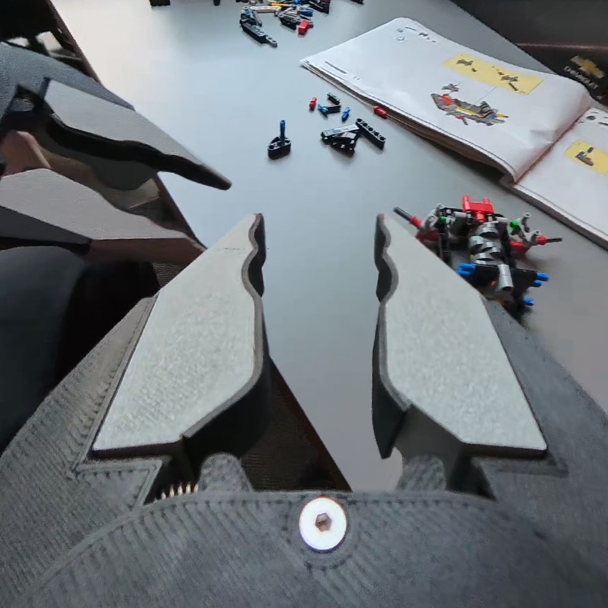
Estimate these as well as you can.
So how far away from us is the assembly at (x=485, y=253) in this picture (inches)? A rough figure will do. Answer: I'd estimate 10 in.
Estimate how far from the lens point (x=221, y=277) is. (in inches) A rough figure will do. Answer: I'd estimate 4 in.
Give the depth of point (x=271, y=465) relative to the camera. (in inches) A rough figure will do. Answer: Somewhere near 34 in.
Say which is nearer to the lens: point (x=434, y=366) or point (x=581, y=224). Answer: Point (x=434, y=366) is in front.
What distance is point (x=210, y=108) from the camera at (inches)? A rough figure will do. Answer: 14 in from the camera.
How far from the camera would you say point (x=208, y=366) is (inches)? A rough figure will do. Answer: That's 3 in.
